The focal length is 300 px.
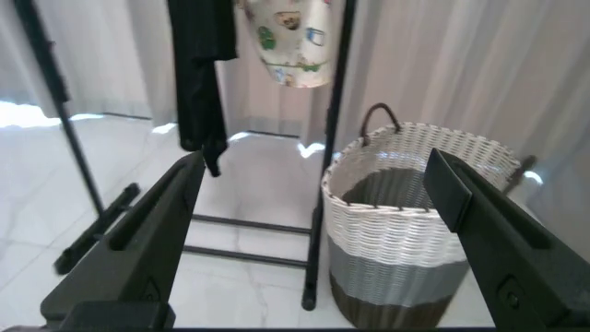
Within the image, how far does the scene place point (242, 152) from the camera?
55.99 inches

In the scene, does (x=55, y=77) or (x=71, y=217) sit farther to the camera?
(x=71, y=217)

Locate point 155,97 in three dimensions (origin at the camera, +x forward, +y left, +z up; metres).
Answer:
(1.521, 0.711, 0.349)

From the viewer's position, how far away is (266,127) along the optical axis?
5.203ft

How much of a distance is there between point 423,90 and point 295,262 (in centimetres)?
93.2

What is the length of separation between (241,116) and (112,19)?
28.52 inches

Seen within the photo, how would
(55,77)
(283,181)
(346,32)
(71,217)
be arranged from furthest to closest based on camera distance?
(283,181) > (71,217) > (55,77) > (346,32)

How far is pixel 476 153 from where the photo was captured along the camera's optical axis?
0.806 m

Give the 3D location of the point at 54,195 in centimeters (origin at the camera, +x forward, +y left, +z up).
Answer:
(107.6, 87.6, -11.2)

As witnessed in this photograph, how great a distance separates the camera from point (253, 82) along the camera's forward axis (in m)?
1.474

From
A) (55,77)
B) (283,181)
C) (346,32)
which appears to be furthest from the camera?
(283,181)

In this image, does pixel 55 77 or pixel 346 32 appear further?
pixel 55 77

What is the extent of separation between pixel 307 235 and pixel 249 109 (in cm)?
80.3

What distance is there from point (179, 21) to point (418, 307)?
0.806 metres

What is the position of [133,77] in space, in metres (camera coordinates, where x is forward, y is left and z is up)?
(1.544, 0.840, 0.461)

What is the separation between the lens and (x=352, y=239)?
56.2cm

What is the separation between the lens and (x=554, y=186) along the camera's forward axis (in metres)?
1.181

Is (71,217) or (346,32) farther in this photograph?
(71,217)

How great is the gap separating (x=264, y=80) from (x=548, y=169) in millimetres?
1412

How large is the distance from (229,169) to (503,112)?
125.0 cm

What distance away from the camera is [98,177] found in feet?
3.898

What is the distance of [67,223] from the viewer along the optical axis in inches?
38.65

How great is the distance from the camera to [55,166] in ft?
3.970
